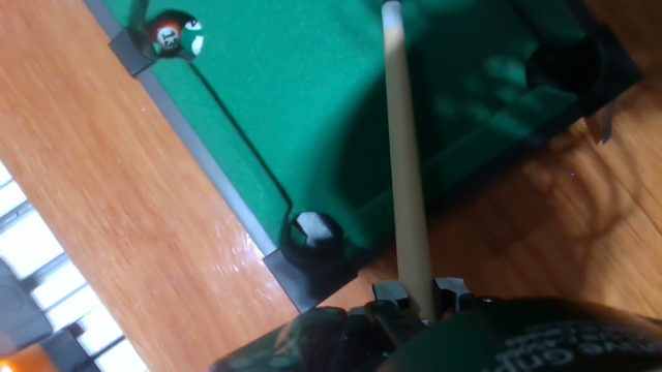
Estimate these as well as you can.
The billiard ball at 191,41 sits 11.8in from the camera.
